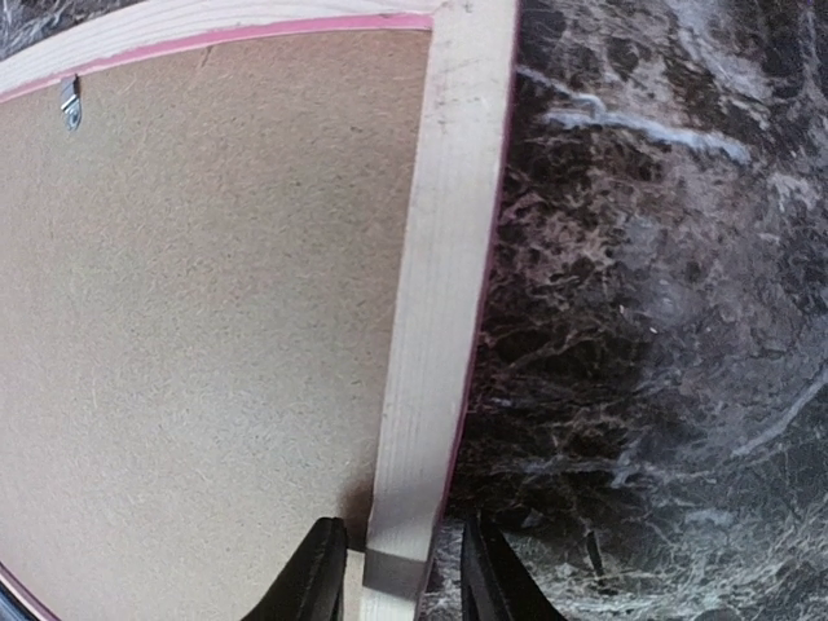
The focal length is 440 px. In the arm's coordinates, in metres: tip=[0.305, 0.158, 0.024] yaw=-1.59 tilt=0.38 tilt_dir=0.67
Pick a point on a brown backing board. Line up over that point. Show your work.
Brown backing board: pixel (202, 242)
Going straight down, the gripper lands at: (404, 534)
Gap right in the image: about -0.050 m
Gap up in the image: about 0.067 m
Image right, in the arm's axes = (cos(yaw), sin(yaw)) = (cos(-1.59), sin(-1.59)) = (-0.019, -1.000)
Image up, in the arm's axes = (-sin(yaw), cos(yaw)) = (1.000, -0.019)
Move = gap right * image right + gap up * image up = -0.050 * (-0.019, -1.000) + 0.067 * (1.000, -0.019) = (0.068, 0.049) m
Target = tip + move = (0.305, 0.158) + (0.068, 0.049) = (0.373, 0.207) m
Distance to move = sqrt(0.068^2 + 0.049^2) = 0.084 m
Lined up to begin with (within 0.02 m)? 0.084 >= 0.02, so no
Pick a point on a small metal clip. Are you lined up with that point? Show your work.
Small metal clip: pixel (70, 89)
Going straight down, the gripper lands at: (404, 534)
Gap right in the image: about -0.108 m
Gap up in the image: about 0.121 m
Image right, in the arm's axes = (cos(yaw), sin(yaw)) = (cos(-1.59), sin(-1.59)) = (-0.019, -1.000)
Image up, in the arm's axes = (-sin(yaw), cos(yaw)) = (1.000, -0.019)
Move = gap right * image right + gap up * image up = -0.108 * (-0.019, -1.000) + 0.121 * (1.000, -0.019) = (0.123, 0.106) m
Target = tip + move = (0.305, 0.158) + (0.123, 0.106) = (0.428, 0.264) m
Distance to move = sqrt(0.123^2 + 0.106^2) = 0.162 m
Lined up (within 0.02 m)? 0.162 >= 0.02, so no
